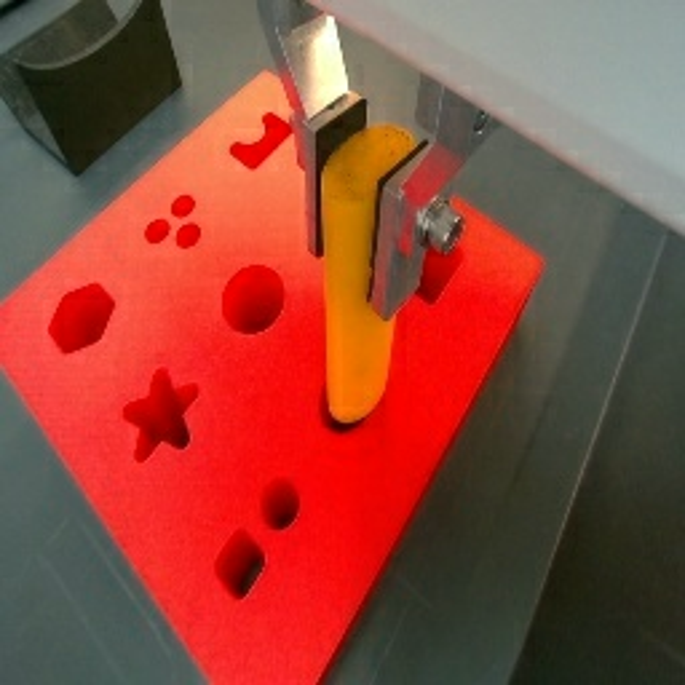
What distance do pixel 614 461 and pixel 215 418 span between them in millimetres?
210

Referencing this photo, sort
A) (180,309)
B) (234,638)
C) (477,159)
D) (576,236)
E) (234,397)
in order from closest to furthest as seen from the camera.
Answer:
(234,638) < (234,397) < (180,309) < (576,236) < (477,159)

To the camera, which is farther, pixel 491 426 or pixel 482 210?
pixel 482 210

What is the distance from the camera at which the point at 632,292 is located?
0.951 ft

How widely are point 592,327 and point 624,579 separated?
14.1cm

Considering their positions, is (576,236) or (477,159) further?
(477,159)

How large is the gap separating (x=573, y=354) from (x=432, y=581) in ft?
0.481

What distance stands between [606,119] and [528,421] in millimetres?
217

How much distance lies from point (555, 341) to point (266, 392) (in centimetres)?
19.2

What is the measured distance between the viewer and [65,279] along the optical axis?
24.0cm

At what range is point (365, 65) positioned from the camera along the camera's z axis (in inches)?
15.63

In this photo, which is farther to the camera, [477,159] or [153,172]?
[477,159]

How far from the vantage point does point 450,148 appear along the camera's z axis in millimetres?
100

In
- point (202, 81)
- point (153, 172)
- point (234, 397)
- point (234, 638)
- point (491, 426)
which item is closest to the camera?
point (234, 638)

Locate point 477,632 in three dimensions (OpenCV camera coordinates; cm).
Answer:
(7.2, 10.9, 20.9)

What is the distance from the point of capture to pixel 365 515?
18.5cm

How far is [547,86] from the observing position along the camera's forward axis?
6.3 cm

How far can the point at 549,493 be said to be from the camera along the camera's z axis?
0.236m

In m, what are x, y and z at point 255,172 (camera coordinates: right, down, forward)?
(-0.051, -0.084, 0.272)

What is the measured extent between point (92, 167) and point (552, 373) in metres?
0.379

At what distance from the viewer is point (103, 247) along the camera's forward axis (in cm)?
24.9

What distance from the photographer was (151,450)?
0.209 metres

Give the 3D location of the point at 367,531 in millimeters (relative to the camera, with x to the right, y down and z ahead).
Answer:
(15, 61, 182)
